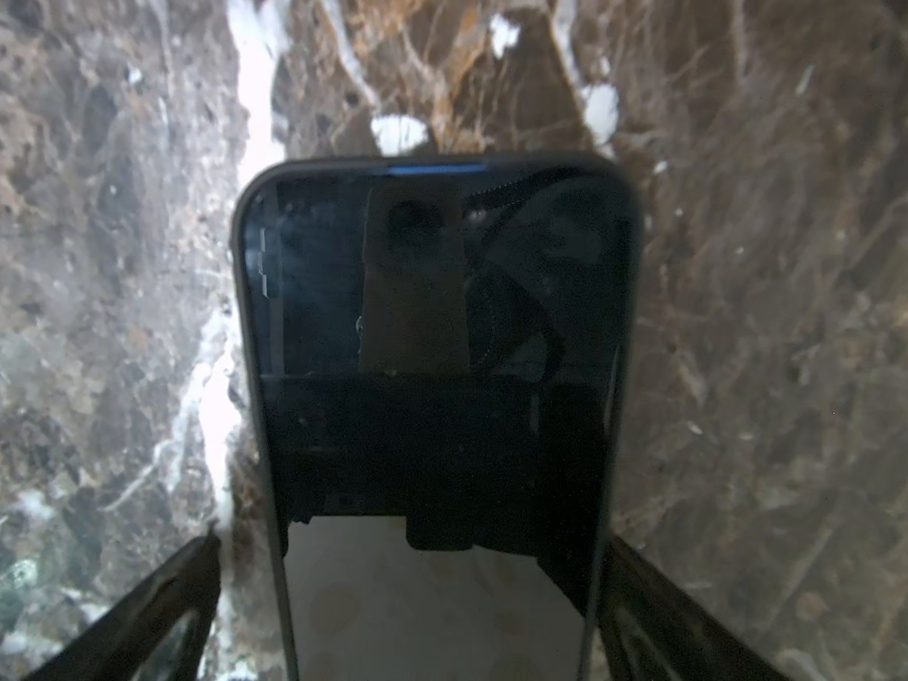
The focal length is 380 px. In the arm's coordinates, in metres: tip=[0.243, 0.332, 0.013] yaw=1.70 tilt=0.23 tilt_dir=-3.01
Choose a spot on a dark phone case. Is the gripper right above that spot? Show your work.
Dark phone case: at (590, 164)
Where the gripper would land: (398, 556)
Offset right in the picture ≈ 0.038 m
Offset up in the picture ≈ 0.084 m
Picture right, in the arm's axes = (cos(yaw), sin(yaw)) = (cos(1.70), sin(1.70)) = (-0.129, 0.992)
Picture up, in the arm's axes = (-sin(yaw), cos(yaw)) = (-0.992, -0.129)
Move = offset right × picture right + offset up × picture up = 0.038 × (-0.129, 0.992) + 0.084 × (-0.992, -0.129) = (-0.088, 0.027) m
Goal = tip + move = (0.243, 0.332) + (-0.088, 0.027) = (0.155, 0.359) m
Length of the move = √((-0.088)² + 0.027²) = 0.092 m
Lined up (within 0.02 m)? 0.092 ≥ 0.02, so no
